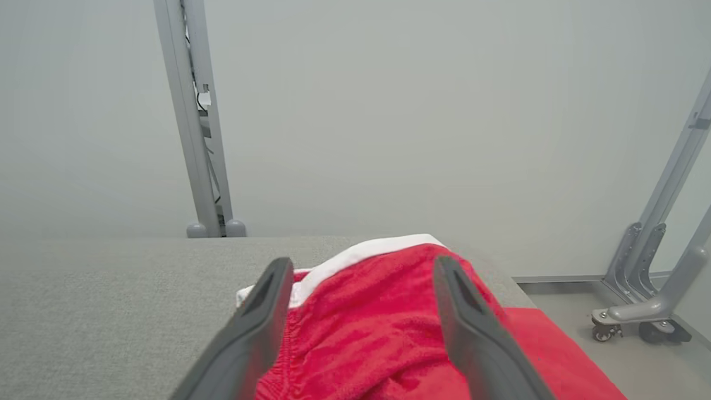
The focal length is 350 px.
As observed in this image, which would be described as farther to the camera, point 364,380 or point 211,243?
point 211,243

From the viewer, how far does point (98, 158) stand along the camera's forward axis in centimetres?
62.6

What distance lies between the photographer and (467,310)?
0.09m

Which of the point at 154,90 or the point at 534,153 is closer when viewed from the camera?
the point at 154,90

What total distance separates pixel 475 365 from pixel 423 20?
0.65 meters

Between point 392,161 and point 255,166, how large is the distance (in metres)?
0.27

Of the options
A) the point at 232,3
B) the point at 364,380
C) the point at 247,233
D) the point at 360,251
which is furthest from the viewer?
the point at 247,233

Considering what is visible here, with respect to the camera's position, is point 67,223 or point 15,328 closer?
point 15,328

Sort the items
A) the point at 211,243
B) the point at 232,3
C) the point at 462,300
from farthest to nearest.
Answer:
the point at 232,3 > the point at 211,243 > the point at 462,300

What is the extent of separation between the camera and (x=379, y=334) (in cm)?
17.9

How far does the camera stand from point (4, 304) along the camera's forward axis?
279 millimetres

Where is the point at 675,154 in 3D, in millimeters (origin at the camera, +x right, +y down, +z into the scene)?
(707, -101, 756)

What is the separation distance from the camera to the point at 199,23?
0.58 meters

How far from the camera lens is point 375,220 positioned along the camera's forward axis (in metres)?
0.75

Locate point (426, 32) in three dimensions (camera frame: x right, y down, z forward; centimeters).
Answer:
(12.1, -28.6, 62.5)

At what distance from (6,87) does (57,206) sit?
0.21m

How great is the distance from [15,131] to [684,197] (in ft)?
4.39

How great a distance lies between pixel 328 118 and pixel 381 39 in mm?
160

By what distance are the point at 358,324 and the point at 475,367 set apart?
133 millimetres

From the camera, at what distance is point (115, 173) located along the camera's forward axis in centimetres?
64.0

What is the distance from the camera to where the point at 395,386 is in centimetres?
16.0

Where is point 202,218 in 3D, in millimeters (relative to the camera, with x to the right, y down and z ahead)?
(-307, 38, 695)

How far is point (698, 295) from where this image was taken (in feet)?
2.17
